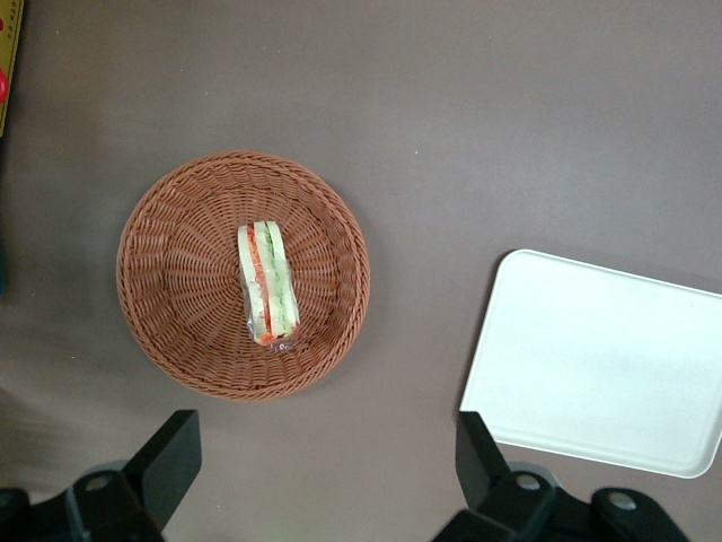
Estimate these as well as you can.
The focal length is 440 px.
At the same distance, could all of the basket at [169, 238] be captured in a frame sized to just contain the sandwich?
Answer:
no
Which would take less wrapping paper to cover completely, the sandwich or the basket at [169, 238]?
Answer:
the sandwich
